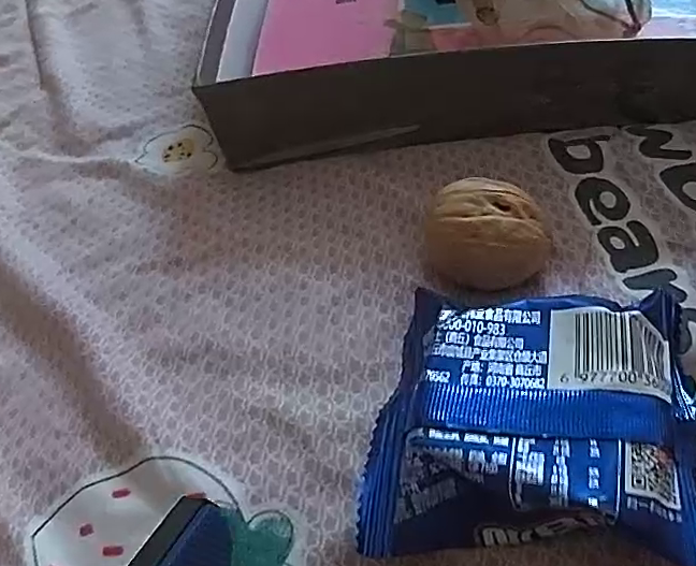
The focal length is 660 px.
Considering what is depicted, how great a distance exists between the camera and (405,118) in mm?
213

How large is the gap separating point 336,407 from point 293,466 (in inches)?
0.73

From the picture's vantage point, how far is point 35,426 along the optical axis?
0.168 meters

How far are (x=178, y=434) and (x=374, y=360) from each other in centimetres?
5.5

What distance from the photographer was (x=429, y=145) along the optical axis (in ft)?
0.720

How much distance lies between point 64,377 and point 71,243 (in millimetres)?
55

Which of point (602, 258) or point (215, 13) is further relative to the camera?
point (215, 13)

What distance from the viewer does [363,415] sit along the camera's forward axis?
6.38 inches

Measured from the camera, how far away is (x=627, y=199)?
0.192m

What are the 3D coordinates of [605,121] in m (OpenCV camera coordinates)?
(0.086, -0.056, 0.211)

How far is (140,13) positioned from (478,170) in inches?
7.99

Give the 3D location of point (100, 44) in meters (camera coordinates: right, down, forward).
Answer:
(-0.125, -0.114, 0.295)

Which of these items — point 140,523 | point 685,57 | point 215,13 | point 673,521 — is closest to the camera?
point 673,521

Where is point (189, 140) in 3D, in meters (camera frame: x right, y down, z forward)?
(-0.061, -0.053, 0.242)

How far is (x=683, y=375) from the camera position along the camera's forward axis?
5.78 inches

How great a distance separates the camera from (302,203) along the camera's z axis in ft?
0.695

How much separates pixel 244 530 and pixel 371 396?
46 mm

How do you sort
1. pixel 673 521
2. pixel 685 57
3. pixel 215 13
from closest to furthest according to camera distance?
pixel 673 521 → pixel 685 57 → pixel 215 13

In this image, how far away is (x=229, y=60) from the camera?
0.237 metres

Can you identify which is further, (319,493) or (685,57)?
(685,57)

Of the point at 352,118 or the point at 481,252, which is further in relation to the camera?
the point at 352,118

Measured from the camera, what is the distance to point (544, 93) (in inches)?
8.00
